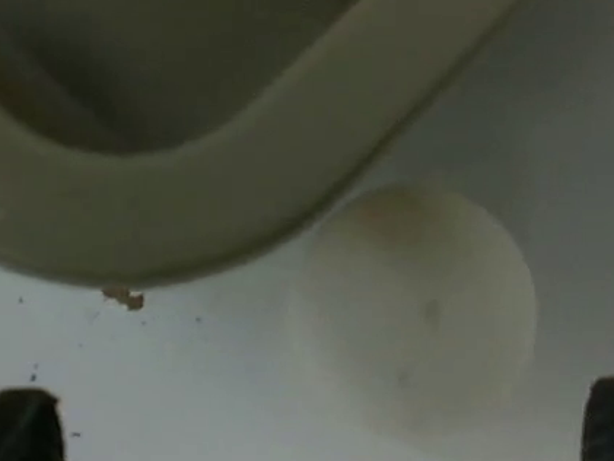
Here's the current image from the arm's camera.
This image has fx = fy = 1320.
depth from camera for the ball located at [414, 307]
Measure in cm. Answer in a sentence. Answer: The depth is 20.2cm.
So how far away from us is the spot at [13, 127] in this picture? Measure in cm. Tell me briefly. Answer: Somewhere near 14.5cm.
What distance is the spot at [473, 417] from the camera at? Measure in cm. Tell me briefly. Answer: Around 23.4cm.
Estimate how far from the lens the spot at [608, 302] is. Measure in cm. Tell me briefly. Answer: 24.3cm or so.
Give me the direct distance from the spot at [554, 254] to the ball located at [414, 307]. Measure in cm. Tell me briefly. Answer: About 5.2cm apart.
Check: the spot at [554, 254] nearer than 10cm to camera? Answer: no
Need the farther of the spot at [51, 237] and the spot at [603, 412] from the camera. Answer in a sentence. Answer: It's the spot at [51, 237].
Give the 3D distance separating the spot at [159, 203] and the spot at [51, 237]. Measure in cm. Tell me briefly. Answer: Approximately 1.2cm.
